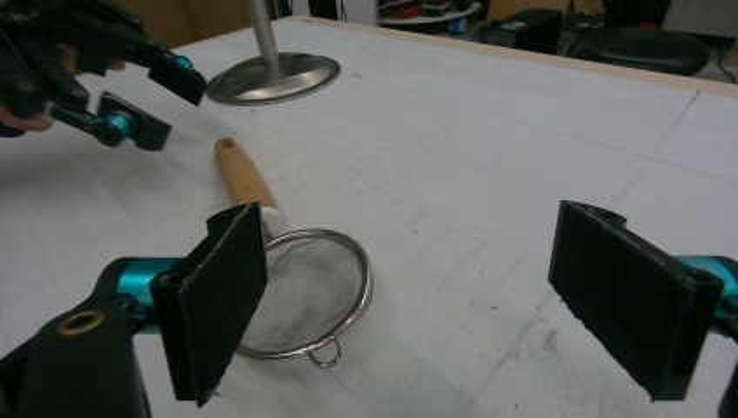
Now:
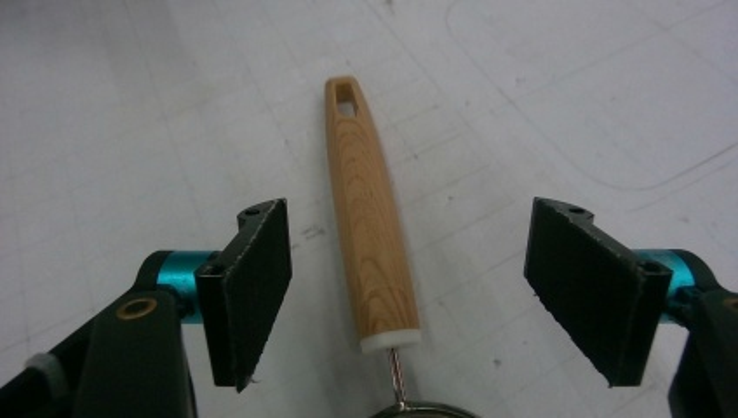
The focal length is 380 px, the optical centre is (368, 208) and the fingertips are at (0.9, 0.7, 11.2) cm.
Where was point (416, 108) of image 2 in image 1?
[274, 146]
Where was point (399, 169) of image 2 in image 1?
[266, 170]
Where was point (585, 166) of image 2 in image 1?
[373, 145]
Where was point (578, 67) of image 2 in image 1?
[366, 112]
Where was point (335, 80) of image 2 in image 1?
[220, 140]
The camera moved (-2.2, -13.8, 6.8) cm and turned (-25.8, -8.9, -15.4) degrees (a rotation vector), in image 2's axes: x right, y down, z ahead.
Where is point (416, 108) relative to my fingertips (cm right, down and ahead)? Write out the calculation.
Same point in image 1: (274, 146)
Lens distortion: small
Corrected for the turn = (274, 146) rotated by (25.8, 8.9, 15.4) degrees = (371, -73)
Parallax in y = -73 − 108 = -181 px
Pixels from centre = -73 − 208 = -281 px
Depth = (focal length × move down − pixels from centre × move ahead) / parallax = (380 × (-13.8) − (-281) × 6.8) / (-181) = (-5244 − (-1910.8)) / (-181) = -3333.2 / (-181) = 18.4 cm
Right of the camera = (x − centre x) × depth / focal length = (416 − 368) × 18.4 / 380 = 2.3 cm
Down from the camera = (y − centre y) × depth / focal length = (108 − 208) × 18.4 / 380 = -4.8 cm
From the fingertips = (right, down, depth) − fingertips = (2.3, -4.8, 18.4) − (0.9, 0.7, 11.2) = (1.4, -5.5, 7.2) cm
Would closing now pinch that exact spot? no
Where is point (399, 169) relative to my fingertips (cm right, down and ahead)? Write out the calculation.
Same point in image 1: (266, 170)
Lens distortion: small
Corrected for the turn = (266, 170) rotated by (25.8, 8.9, 15.4) degrees = (356, -42)
Parallax in y = -42 − 169 = -211 px
Pixels from centre = -42 − 208 = -250 px
Depth = (focal length × move down − pixels from centre × move ahead) / parallax = (380 × (-13.8) − (-250) × 6.8) / (-211) = (-5244 − (-1700)) / (-211) = -3544 / (-211) = 16.8 cm
Right of the camera = (x − centre x) × depth / focal length = (399 − 368) × 16.8 / 380 = 1.4 cm
Down from the camera = (y − centre y) × depth / focal length = (169 − 208) × 16.8 / 380 = -1.7 cm
From the fingertips = (right, down, depth) − fingertips = (1.4, -1.7, 16.8) − (0.9, 0.7, 11.2) = (0.5, -2.4, 5.6) cm
Would closing now pinch that exact spot? no
